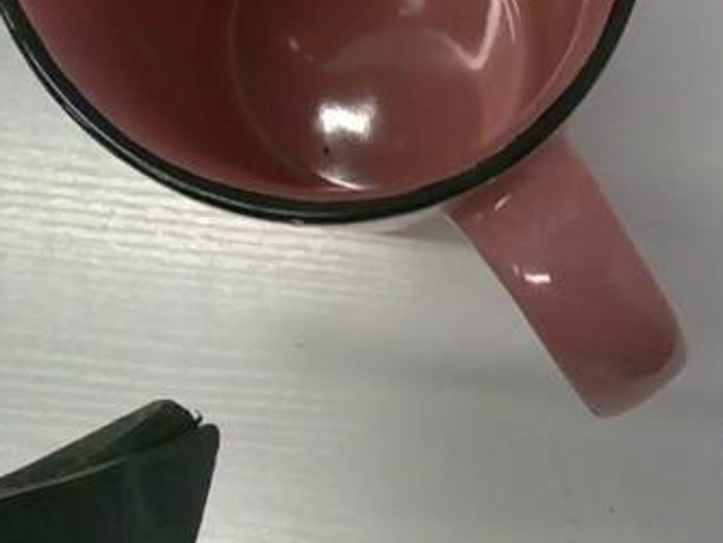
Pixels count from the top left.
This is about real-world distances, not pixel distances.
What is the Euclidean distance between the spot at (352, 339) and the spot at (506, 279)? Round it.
4 in
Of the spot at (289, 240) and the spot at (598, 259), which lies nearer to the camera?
the spot at (598, 259)
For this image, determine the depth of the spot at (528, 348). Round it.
9 in
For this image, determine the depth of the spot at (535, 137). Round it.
5 in
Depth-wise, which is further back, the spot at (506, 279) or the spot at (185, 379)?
the spot at (185, 379)
